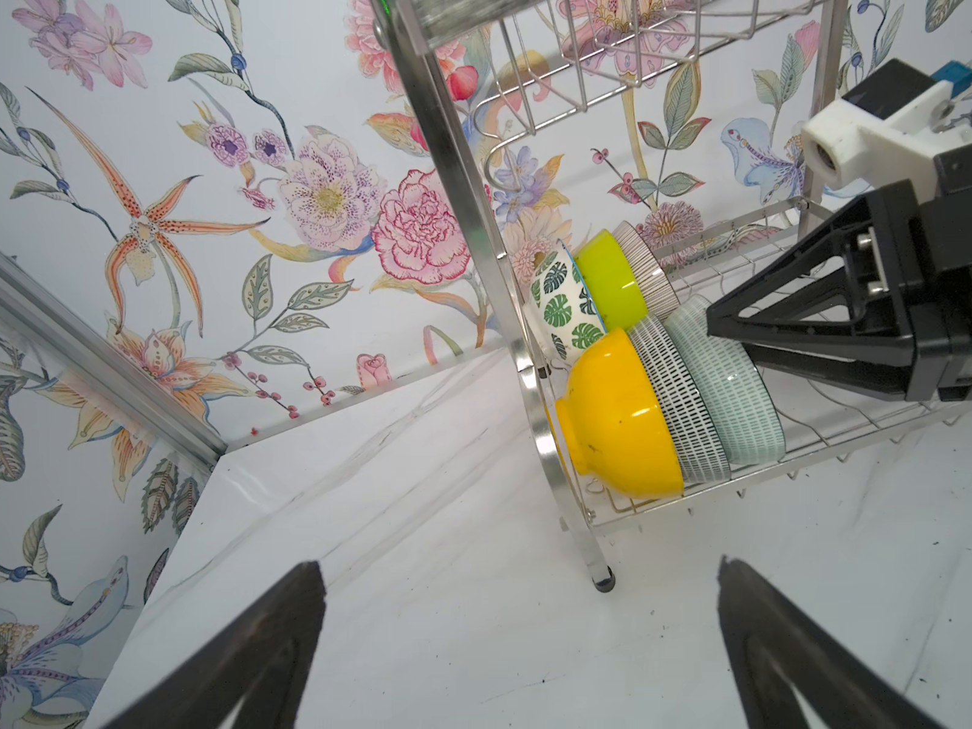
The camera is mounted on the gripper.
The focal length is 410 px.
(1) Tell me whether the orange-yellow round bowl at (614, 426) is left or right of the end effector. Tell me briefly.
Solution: It's right for the orange-yellow round bowl at (614, 426).
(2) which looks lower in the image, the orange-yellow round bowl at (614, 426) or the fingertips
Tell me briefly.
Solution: In the image, the fingertips appear lower than the orange-yellow round bowl at (614, 426).
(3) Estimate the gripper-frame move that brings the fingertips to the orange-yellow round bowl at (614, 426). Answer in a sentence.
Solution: It's 0.056 m right, 0.053 m down and 0.133 m forward in the gripper's frame.
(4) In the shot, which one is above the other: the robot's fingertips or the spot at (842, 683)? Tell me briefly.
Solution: The robot's fingertips appear above the spot at (842, 683) in the shot.
